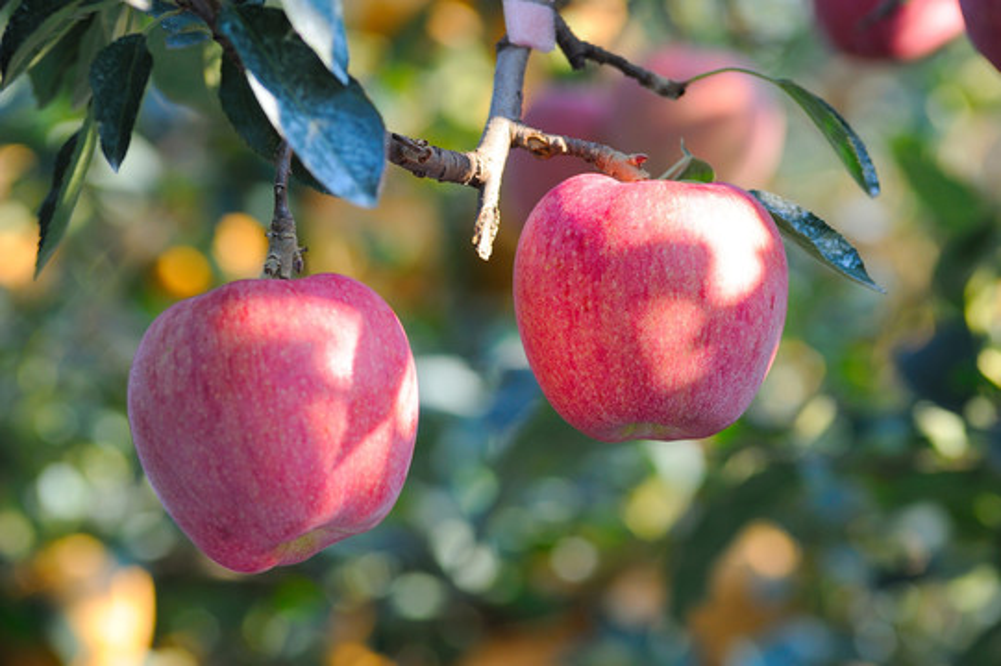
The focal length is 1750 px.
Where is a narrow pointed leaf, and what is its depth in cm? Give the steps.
Location: (824, 124)
Edges: (724, 67), (877, 176)
Size in pixels = √((877 - 724)² + (176 - 67)²) = 188 px
Actual size ≈ 5.7 cm
Depth = focal length · actual size / size in pixels = 1750 · 5.7 / 188 = 53.1 cm
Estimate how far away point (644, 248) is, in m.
0.496
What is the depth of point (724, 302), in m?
0.505
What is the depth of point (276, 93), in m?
0.437
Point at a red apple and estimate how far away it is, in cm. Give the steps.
Location: (276, 415)
Edges: (180, 526), (376, 296)
Size in pixels = √((376 - 180)² + (526 - 296)²) = 302 px
Actual size ≈ 8.5 cm
Depth = focal length · actual size / size in pixels = 1750 · 8.5 / 302 = 49.3 cm
